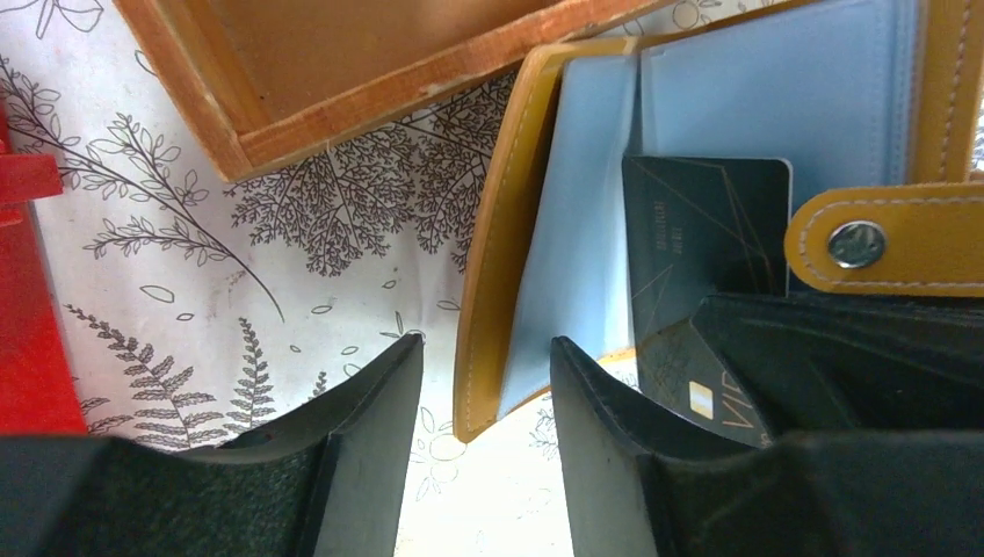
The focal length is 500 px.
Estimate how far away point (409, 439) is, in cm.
12.2
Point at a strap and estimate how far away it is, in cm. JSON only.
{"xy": [880, 240], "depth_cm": 9.4}
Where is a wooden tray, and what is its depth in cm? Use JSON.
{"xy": [288, 74], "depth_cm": 12.7}
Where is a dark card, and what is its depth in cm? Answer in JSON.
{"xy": [706, 203], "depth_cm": 12.7}
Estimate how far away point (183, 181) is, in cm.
13.2
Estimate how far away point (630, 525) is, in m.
0.064
